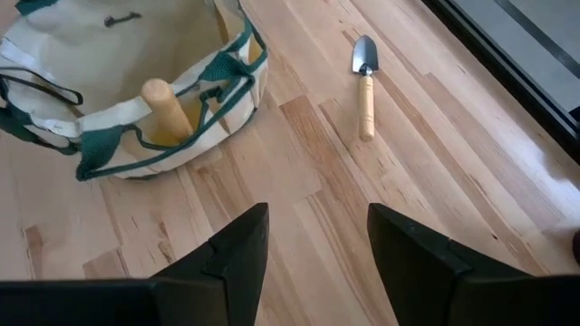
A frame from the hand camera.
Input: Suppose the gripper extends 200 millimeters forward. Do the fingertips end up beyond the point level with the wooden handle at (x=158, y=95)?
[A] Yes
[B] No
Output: A
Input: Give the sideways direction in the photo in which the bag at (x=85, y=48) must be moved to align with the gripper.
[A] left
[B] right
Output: B
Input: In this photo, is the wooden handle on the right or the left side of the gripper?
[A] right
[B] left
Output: B
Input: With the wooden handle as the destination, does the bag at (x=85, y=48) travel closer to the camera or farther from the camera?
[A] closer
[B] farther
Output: A
